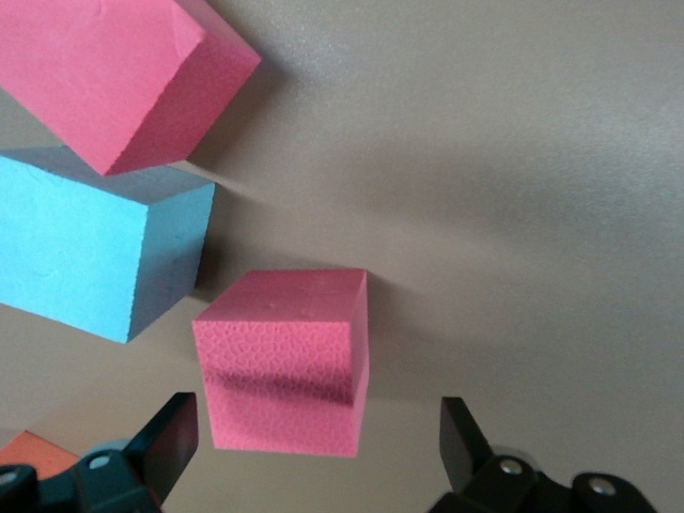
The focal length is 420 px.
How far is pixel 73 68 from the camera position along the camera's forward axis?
0.420 feet

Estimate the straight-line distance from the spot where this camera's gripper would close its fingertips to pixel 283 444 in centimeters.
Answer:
1.8

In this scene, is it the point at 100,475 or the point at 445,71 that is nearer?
the point at 100,475

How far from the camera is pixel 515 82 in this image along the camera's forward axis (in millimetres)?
169

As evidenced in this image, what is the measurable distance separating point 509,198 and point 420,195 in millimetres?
39

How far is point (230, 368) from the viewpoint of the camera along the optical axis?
0.519 ft

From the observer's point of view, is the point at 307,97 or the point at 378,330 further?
the point at 378,330

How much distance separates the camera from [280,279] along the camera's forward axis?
195 millimetres

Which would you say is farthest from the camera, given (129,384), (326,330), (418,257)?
(129,384)

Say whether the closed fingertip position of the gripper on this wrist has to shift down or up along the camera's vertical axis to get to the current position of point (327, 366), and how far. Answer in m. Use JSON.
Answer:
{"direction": "up", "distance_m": 0.023}

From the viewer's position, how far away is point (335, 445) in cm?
16.3

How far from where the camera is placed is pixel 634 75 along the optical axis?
0.163m

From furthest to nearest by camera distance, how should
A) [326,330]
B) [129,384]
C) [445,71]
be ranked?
[129,384], [445,71], [326,330]

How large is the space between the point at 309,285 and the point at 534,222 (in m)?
0.105

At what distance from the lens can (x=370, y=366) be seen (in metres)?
0.219

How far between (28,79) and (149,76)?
41mm

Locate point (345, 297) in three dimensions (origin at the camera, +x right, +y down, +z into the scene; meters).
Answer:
(0.000, 0.015, 0.169)

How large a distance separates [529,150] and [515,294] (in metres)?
0.067

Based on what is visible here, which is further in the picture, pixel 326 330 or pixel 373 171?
pixel 373 171

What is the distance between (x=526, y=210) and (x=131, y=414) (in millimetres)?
249

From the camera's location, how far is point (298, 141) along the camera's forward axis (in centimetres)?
18.6

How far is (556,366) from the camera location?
20.8cm

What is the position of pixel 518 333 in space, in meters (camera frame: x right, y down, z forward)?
(0.086, 0.036, 0.204)

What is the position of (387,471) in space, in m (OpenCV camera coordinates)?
(0.025, 0.123, 0.241)

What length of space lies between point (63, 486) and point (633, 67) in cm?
23.4

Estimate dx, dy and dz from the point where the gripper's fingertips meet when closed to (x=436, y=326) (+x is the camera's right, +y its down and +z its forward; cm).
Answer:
(5.6, -2.9, 4.3)

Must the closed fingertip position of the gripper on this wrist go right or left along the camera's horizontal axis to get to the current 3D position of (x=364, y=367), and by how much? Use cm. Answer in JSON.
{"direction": "right", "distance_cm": 2.0}
